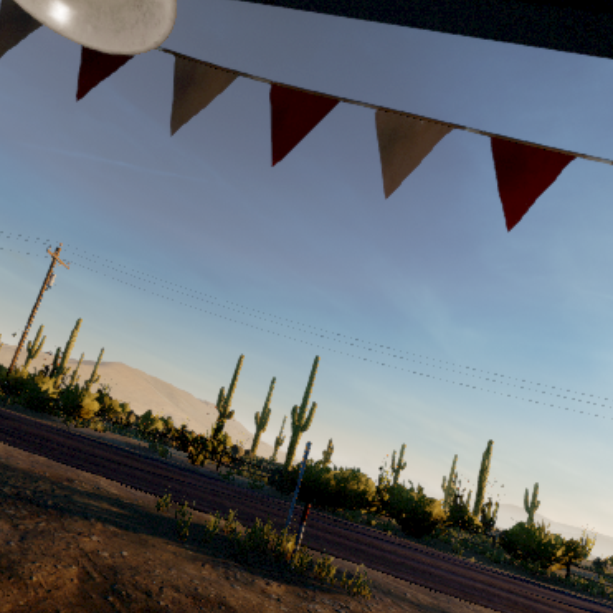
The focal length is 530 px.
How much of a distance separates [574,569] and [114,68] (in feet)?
126

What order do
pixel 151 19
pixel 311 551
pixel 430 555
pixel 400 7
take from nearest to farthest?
pixel 151 19 < pixel 400 7 < pixel 311 551 < pixel 430 555

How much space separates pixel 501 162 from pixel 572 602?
16308mm

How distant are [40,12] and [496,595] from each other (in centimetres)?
1269

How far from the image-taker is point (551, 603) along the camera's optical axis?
1298 cm

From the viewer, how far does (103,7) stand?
136 cm

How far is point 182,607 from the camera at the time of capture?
4.64 meters

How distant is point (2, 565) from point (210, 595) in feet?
6.83

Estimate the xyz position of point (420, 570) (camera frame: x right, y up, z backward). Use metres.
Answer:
(2.21, -5.43, -11.21)

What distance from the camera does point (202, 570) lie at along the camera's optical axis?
6.04 meters

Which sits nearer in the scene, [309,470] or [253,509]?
[253,509]

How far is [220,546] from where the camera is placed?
761cm

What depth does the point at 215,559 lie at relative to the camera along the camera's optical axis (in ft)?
22.2

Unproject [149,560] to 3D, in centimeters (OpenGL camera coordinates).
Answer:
(-180, -290, -570)

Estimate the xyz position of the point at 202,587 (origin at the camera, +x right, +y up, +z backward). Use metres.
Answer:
(-1.13, -2.98, -5.40)

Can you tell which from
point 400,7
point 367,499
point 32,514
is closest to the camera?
point 400,7

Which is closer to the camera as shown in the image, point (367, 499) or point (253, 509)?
point (253, 509)

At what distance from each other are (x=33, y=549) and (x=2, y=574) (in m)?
0.80

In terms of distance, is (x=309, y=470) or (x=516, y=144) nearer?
(x=516, y=144)

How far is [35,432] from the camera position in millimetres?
13798

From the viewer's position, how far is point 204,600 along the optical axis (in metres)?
5.02

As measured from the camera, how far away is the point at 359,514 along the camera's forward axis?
19.2 meters

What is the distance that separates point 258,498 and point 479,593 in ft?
22.5
